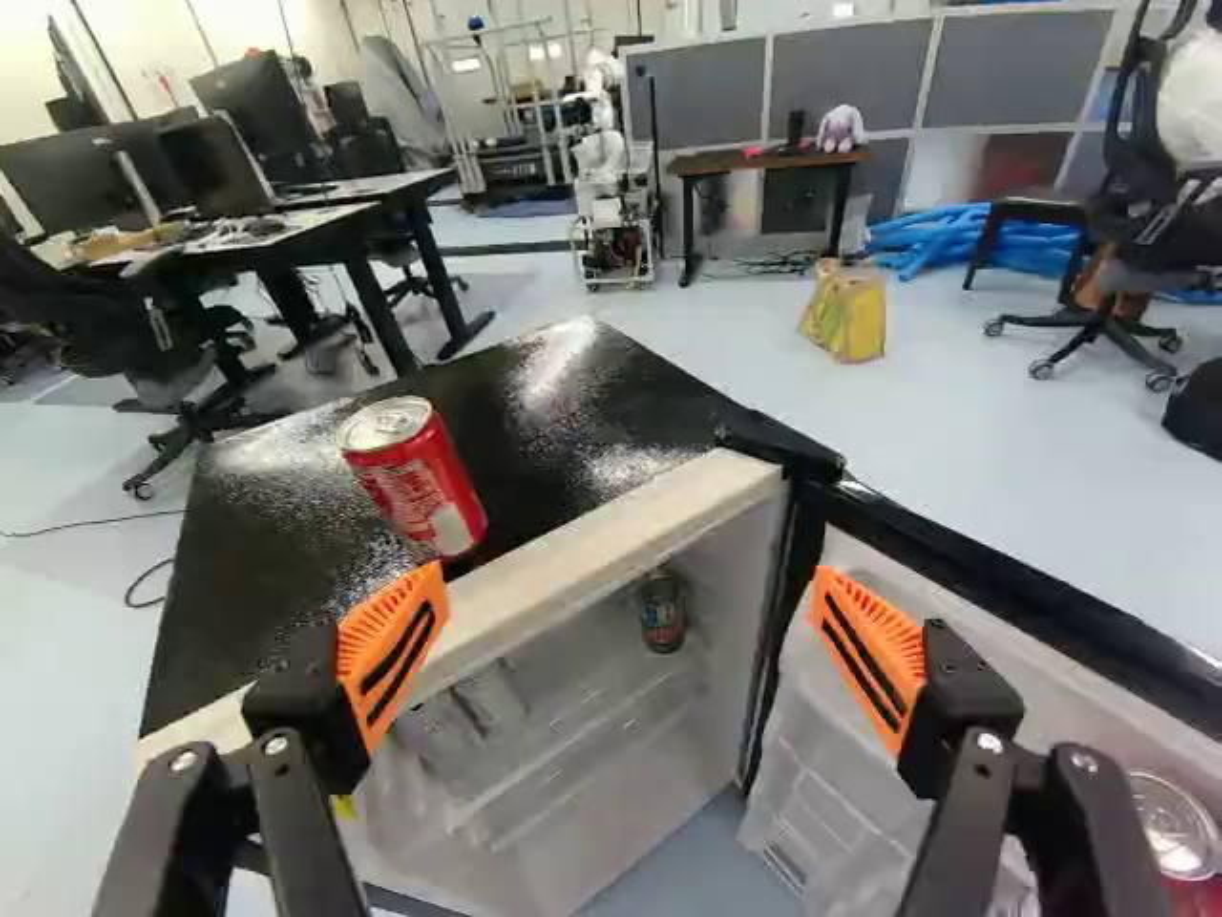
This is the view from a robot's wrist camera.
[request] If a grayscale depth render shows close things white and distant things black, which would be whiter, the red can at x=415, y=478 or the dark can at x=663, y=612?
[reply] the red can
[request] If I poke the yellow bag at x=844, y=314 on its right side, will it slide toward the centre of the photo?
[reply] yes
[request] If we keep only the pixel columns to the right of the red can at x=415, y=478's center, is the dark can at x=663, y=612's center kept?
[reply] yes
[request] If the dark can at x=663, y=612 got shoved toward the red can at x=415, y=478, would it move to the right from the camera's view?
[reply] no
